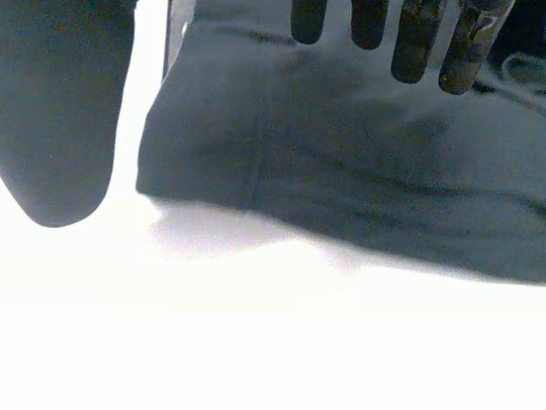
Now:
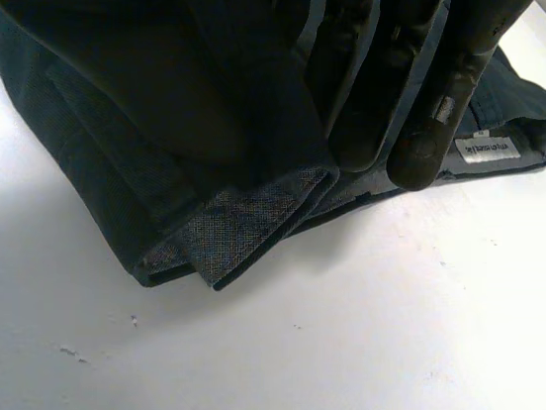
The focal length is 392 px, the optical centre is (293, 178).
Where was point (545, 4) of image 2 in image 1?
out of view
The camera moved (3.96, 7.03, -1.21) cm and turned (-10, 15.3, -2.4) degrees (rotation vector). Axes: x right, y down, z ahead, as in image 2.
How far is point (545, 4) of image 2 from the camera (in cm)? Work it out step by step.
Same point in image 1: out of view, so can't triangulate
Estimated depth ~ 61.9 cm
